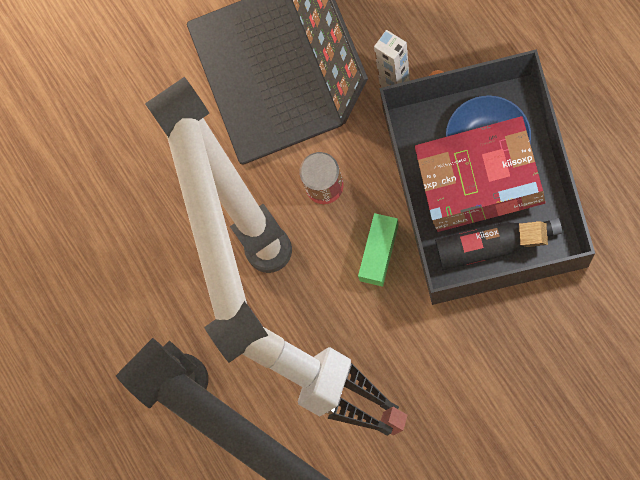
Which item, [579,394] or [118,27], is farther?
[118,27]

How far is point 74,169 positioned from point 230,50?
1.276 feet

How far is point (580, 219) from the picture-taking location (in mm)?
2363

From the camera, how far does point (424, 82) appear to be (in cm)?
244.4

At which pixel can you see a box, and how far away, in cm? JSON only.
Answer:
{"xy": [479, 174], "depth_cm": 238.0}

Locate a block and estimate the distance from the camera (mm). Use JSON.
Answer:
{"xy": [378, 249], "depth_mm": 2439}

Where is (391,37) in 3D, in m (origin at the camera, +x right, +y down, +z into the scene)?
(0.129, -0.366, 2.361)

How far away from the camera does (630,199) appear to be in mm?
2463

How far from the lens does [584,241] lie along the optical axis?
2.38 meters

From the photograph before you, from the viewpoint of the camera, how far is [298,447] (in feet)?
7.93

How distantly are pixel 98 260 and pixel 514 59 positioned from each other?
88.3 centimetres

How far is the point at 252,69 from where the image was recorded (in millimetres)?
2583

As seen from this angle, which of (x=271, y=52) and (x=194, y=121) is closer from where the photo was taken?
(x=194, y=121)

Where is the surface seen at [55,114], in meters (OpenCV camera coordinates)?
(-0.530, -0.251, 2.616)

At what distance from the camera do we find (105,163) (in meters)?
2.58

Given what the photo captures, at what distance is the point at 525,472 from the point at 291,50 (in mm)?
930

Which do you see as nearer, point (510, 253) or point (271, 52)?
point (510, 253)

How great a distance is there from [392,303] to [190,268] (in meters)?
0.40

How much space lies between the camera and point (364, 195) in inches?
99.03
